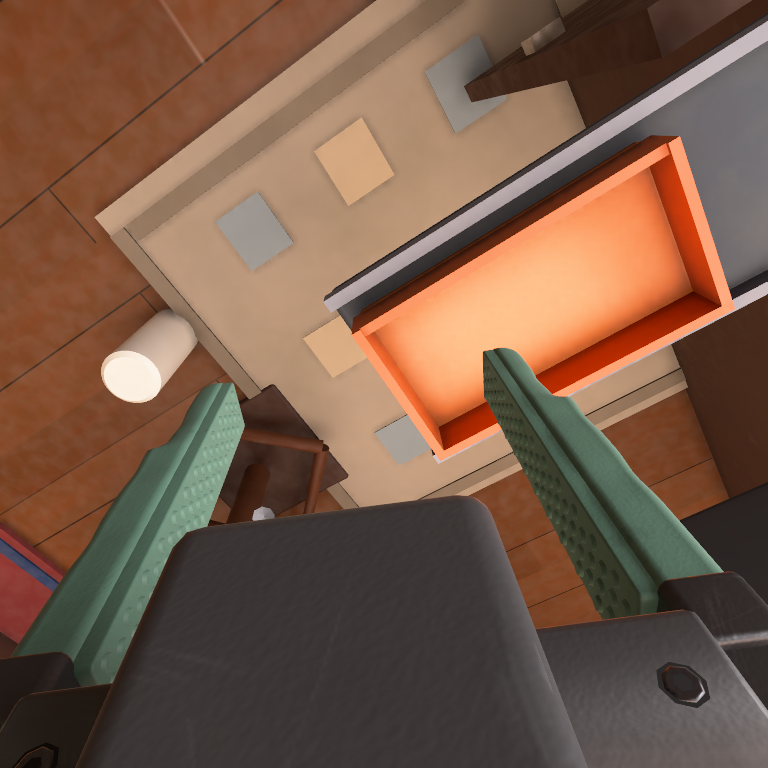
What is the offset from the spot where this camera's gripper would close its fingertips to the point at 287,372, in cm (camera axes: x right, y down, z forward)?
(-24.2, -3.1, 114.5)

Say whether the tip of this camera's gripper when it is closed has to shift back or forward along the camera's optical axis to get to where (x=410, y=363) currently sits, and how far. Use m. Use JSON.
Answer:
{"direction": "forward", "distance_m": 0.118}

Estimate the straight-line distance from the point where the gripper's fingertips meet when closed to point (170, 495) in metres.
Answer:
0.073

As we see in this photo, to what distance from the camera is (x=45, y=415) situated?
1.377 m

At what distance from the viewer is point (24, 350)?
1291mm

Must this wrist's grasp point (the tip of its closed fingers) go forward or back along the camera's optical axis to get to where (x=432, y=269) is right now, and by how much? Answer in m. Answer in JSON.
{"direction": "forward", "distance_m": 0.094}

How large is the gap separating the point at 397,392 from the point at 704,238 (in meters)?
0.161

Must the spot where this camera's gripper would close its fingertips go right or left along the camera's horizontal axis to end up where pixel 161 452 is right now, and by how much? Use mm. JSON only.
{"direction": "left", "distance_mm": 48}

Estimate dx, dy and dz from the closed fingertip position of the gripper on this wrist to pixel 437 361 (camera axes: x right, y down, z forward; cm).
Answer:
(3.8, -1.4, 11.8)

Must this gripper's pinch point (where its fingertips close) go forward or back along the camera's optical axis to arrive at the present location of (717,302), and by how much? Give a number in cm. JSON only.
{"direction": "forward", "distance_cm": 8.3}

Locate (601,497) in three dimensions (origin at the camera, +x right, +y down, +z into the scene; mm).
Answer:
(40, 21, 94)

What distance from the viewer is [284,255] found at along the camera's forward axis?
117.8 centimetres

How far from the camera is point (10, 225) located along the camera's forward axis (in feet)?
3.785

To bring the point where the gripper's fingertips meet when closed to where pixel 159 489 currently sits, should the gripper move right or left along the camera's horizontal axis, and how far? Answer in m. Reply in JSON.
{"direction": "left", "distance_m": 0.042}

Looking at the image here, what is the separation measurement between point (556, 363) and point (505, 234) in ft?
0.283

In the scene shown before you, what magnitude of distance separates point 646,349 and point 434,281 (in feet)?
0.376

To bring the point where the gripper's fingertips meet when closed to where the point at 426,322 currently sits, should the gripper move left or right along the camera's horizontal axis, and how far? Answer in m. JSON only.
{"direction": "right", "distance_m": 0.030}

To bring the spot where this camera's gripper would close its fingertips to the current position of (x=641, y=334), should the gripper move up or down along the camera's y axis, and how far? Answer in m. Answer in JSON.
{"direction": "up", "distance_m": 0.028}

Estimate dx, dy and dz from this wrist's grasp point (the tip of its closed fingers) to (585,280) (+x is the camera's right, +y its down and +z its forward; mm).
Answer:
(113, -56, 99)

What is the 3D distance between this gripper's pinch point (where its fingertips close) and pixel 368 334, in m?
0.089
